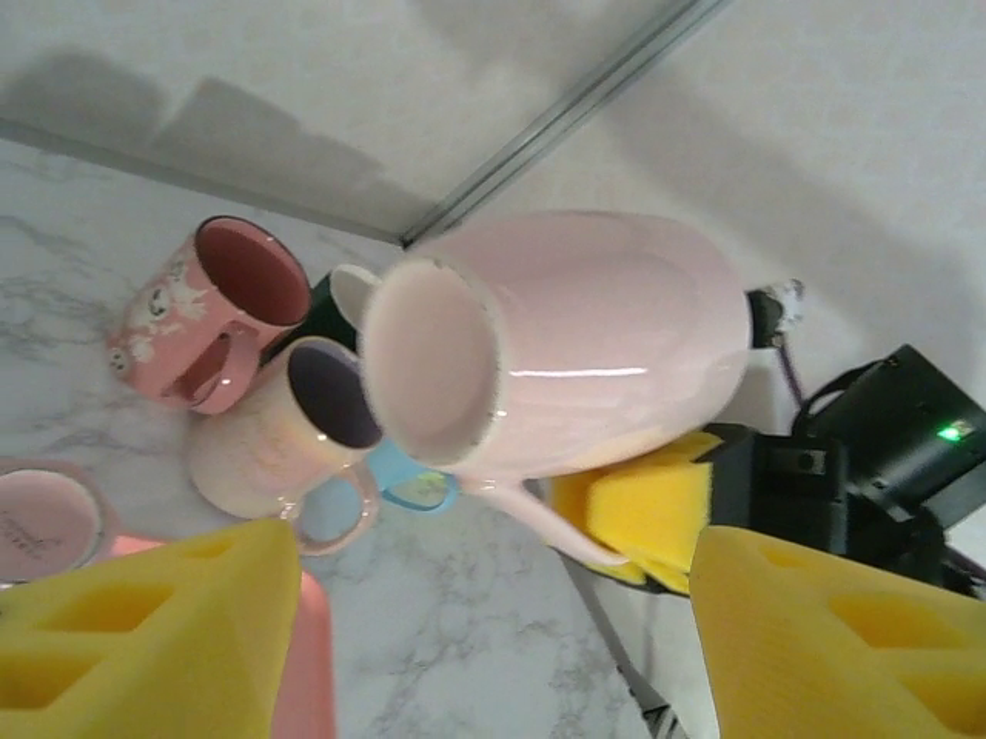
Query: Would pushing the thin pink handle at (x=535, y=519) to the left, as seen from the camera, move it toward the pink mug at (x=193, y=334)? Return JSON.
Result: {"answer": "yes"}
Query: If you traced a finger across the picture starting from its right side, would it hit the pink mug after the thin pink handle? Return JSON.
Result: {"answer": "yes"}
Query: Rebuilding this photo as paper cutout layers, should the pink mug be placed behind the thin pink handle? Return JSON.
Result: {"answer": "yes"}
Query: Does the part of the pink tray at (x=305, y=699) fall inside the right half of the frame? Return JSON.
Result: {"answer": "no"}
